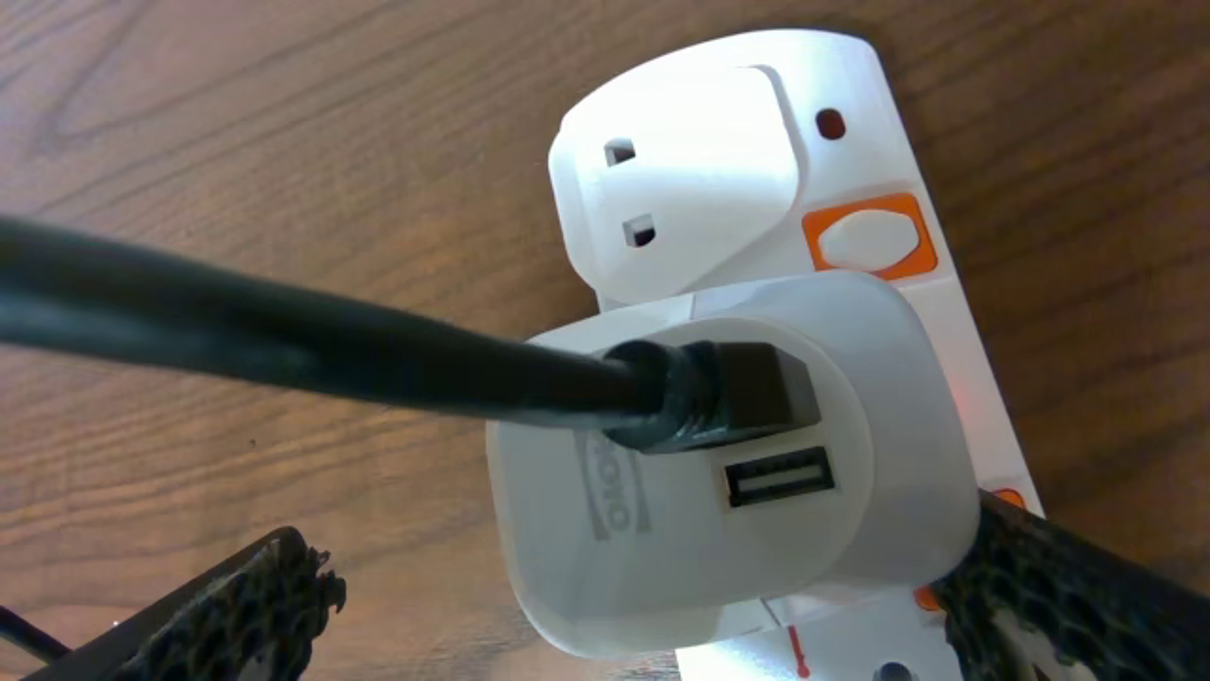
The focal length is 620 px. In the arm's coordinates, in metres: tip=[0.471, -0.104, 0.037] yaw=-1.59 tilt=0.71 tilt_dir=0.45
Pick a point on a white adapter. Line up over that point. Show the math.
White adapter: at (656, 541)
Going straight down, the gripper lands at: (598, 562)
Gap right in the image ≈ 0.012 m
Gap up in the image ≈ 0.005 m
Image right, in the arm's axes = (cos(yaw), sin(yaw)) = (cos(-1.59), sin(-1.59)) = (-0.019, -1.000)
Image up, in the arm's axes = (-sin(yaw), cos(yaw)) = (1.000, -0.019)
Move = gap right · image right + gap up · image up = 0.012 · (-0.019, -1.000) + 0.005 · (1.000, -0.019) = (0.005, -0.012) m
Target = tip + move = (0.471, -0.104) + (0.005, -0.012) = (0.476, -0.116) m
Length of the move = √(0.005² + (-0.012)²) = 0.013 m
Lined up to begin with (within 0.02 m)? 0.013 < 0.02, so yes
